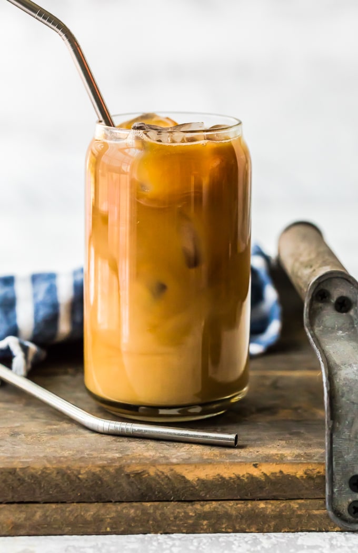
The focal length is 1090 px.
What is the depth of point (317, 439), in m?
0.474
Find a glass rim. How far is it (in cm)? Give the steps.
Location: (193, 115)
Edge pixels: (96, 123), (241, 122)
Apparent span = sqrt((241 - 96)^2 + (123 - 122)^2) = 145 px
Physical span: about 6.6 cm
Distance from the camera = focal length * physical span / apparent span = 1090 * 6.6 / 145 = 49.6 cm
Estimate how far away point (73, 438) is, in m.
0.474
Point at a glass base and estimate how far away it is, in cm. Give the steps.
Location: (169, 410)
Edge pixels: (97, 402), (245, 395)
Apparent span = sqrt((245 - 97)^2 + (402 - 395)^2) = 148 px
Physical span: about 6.7 cm
Distance from the camera = focal length * physical span / apparent span = 1090 * 6.7 / 148 = 49.3 cm
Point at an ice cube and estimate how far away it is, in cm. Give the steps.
Location: (169, 132)
Edge pixels: (132, 129), (203, 134)
Apparent span = sqrt((203 - 132)^2 + (134 - 129)^2) = 71 px
Physical span: about 3.0 cm
Distance from the camera = focal length * physical span / apparent span = 1090 * 3.0 / 71 = 46.1 cm
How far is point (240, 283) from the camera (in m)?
0.493
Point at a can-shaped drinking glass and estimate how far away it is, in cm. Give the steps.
Location: (166, 265)
Edge pixels: (164, 420), (170, 115)
Apparent span = sqrt((170 - 164)^2 + (420 - 115)^2) = 305 px
Physical span: about 13.4 cm
Distance from the camera = focal length * physical span / apparent span = 1090 * 13.4 / 305 = 47.9 cm
